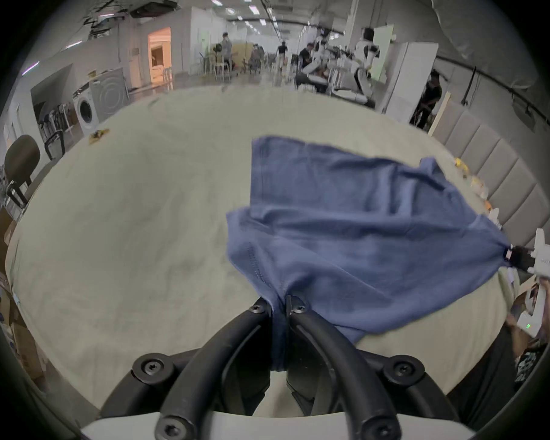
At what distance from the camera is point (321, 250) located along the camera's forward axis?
154mm

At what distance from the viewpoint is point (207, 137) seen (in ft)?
0.958

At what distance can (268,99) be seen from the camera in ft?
1.659

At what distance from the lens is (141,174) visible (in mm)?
221

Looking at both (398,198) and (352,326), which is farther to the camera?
(398,198)

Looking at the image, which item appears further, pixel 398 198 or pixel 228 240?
pixel 398 198

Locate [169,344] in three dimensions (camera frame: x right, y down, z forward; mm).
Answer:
(-91, 107, 105)

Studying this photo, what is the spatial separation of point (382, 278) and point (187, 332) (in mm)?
186

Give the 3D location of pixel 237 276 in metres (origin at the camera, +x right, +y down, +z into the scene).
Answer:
(-0.035, 0.052, 0.150)

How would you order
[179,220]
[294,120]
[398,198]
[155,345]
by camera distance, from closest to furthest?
[155,345] → [179,220] → [398,198] → [294,120]

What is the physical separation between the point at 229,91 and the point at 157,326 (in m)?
0.770

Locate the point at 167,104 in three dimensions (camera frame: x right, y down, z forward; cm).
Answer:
(-40.2, -43.2, 46.5)

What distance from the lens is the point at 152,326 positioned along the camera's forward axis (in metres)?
0.110

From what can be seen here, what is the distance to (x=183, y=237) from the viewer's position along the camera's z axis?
167 mm

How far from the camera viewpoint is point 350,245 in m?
0.160

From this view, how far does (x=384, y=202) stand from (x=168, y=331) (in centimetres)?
29.4

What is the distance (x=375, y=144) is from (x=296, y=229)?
39.6cm

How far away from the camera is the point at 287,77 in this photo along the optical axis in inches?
152.81

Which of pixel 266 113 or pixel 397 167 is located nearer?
pixel 397 167

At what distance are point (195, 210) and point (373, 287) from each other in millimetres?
206

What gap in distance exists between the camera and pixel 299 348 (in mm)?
69

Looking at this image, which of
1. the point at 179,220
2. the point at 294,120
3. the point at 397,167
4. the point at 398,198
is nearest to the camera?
the point at 179,220

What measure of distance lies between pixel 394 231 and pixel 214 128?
371mm
